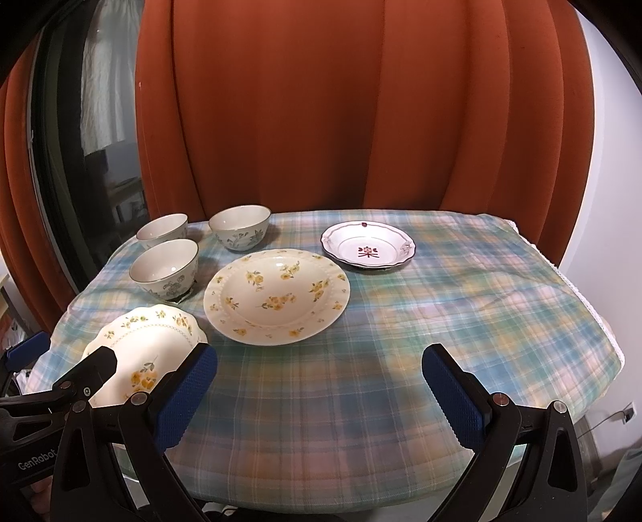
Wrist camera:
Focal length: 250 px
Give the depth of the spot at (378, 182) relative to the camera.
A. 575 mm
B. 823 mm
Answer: A
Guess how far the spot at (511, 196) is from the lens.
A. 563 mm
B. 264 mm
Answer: A
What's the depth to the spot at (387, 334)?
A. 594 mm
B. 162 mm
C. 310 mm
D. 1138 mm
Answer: C
